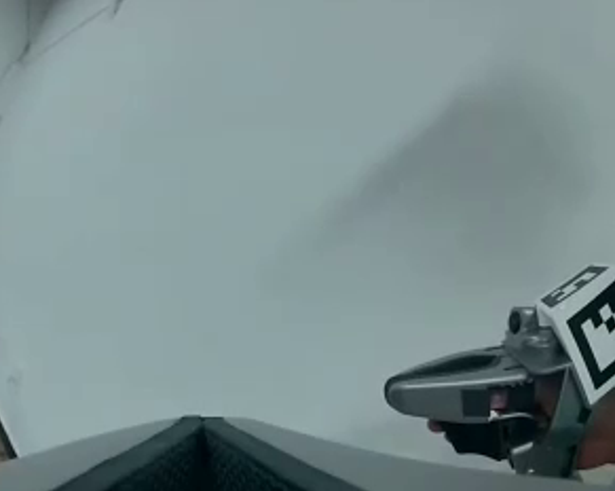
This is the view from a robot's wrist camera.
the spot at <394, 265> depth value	509 mm.
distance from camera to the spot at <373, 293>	509 mm.
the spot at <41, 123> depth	1232 mm.
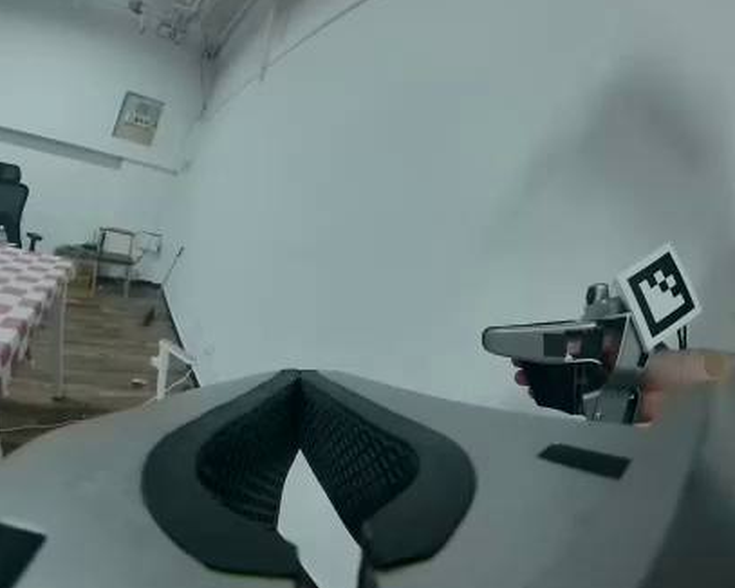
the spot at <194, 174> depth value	2149 mm.
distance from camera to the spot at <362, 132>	755 mm.
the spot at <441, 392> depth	575 mm.
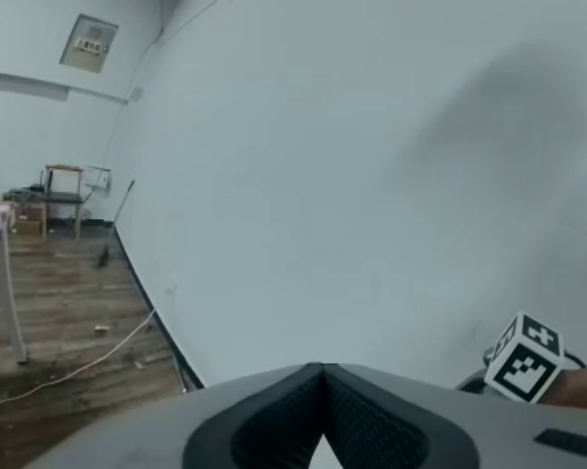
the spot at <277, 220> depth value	724 mm.
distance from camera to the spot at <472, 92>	381 mm.
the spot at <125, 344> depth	1164 mm.
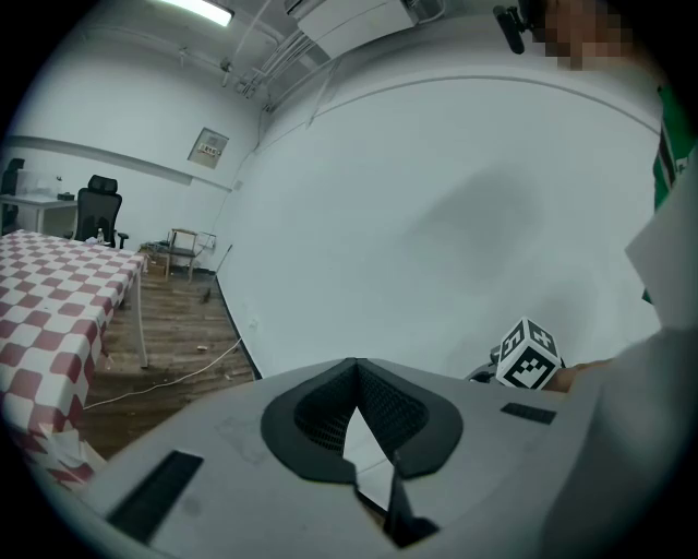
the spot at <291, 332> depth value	836 mm.
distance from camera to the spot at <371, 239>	613 mm.
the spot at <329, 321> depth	684 mm.
